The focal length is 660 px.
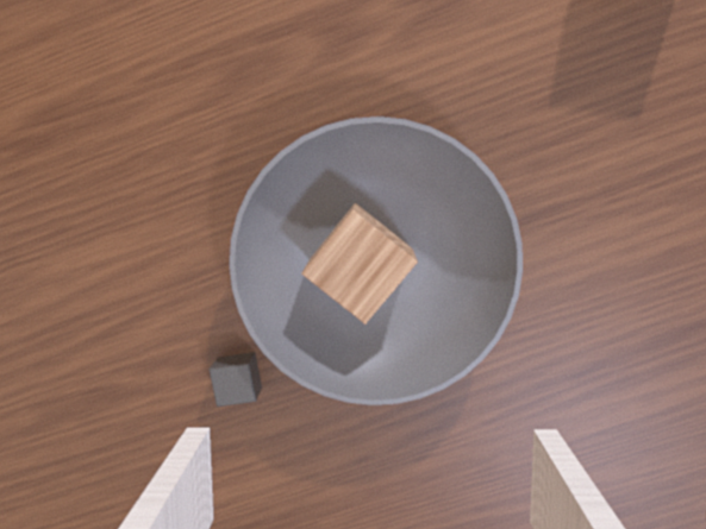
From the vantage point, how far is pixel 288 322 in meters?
0.414

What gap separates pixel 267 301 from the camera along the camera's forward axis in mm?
408

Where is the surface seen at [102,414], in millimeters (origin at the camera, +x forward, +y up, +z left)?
(450, -103, 172)

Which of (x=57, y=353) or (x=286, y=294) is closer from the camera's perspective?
(x=286, y=294)

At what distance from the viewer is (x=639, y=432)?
1.445ft

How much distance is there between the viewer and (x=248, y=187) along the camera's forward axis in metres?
0.419

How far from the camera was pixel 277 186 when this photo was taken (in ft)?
1.285

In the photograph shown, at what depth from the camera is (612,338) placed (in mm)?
430

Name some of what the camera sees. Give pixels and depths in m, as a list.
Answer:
- block [360, 263]: 0.373 m
- cube [236, 379]: 0.416 m
- bowl [417, 209]: 0.414 m

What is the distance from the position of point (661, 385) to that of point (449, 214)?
184 mm

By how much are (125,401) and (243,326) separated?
9.9cm

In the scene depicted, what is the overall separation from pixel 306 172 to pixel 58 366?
21.8cm

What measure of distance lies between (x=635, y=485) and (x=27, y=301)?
0.429 metres

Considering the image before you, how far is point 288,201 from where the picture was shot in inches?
15.89

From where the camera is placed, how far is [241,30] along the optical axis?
40.2cm

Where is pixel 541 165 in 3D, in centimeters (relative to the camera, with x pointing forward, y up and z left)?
(41.1, 6.2, -11.8)

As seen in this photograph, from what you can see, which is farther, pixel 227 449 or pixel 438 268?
pixel 227 449
